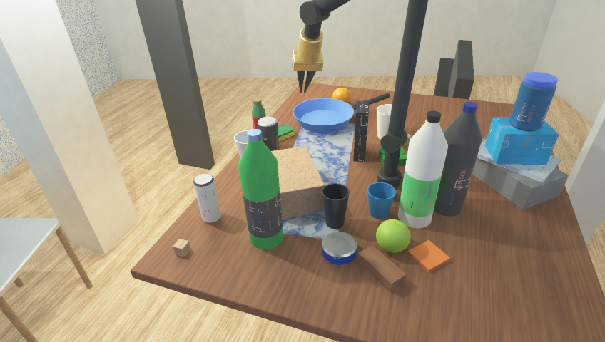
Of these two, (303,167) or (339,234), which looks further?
(303,167)

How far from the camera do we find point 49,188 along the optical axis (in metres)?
1.940

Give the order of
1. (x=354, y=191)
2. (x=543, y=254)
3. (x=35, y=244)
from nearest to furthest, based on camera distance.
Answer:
(x=543, y=254), (x=354, y=191), (x=35, y=244)

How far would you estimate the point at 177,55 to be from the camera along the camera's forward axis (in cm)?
232.5

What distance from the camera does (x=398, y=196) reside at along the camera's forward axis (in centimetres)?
109.1

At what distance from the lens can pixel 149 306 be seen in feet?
6.043

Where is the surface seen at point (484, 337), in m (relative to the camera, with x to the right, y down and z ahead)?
(0.355, 0.326, 0.729)

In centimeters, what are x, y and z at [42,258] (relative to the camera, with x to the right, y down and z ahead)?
(-148.5, 49.9, 212.6)

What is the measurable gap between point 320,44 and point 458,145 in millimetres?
447

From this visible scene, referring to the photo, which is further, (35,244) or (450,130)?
(35,244)

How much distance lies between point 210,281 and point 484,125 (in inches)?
45.17

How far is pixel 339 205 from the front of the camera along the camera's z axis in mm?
929

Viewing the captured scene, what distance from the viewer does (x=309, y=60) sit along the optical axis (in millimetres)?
1044

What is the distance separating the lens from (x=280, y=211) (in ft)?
2.960

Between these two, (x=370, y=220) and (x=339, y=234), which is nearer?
(x=339, y=234)

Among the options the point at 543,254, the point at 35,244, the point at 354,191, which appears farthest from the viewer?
the point at 35,244

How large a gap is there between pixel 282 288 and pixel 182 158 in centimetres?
221.0

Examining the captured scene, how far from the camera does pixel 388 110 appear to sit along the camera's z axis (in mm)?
1359

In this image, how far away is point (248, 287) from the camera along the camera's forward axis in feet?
2.762

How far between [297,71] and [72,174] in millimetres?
1382

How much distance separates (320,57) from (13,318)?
5.049ft

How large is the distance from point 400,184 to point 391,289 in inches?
15.88

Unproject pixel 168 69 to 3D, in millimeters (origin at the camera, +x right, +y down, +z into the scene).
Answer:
(-871, -658, 2411)
